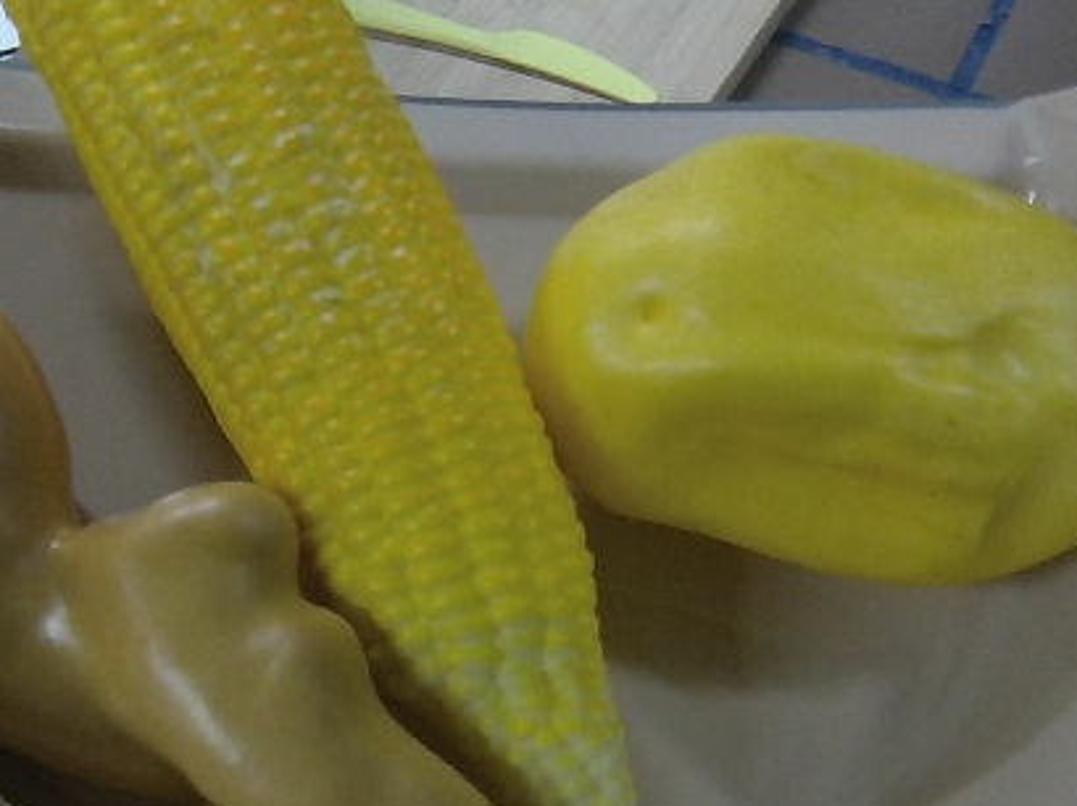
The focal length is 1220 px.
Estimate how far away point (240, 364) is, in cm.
17.3
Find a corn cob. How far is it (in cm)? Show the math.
Position in the image: (262, 175)
Opposite edges: (230, 434), (495, 299)
Span in pixels = √((495 - 230)² + (434 - 299)²) = 297 px
Real span ≈ 4.3 cm
Depth = focal length · real span / span in pixels = 1220 · 4.3 / 297 = 17.7 cm
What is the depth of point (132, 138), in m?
0.176
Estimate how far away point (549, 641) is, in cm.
16.5
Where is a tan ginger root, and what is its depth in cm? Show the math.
Position in the image: (111, 649)
Opposite edges: (93, 782), (280, 501)
Span in pixels = √((280 - 93)² + (782 - 501)²) = 338 px
Real span ≈ 4.4 cm
Depth = focal length · real span / span in pixels = 1220 · 4.4 / 338 = 15.9 cm
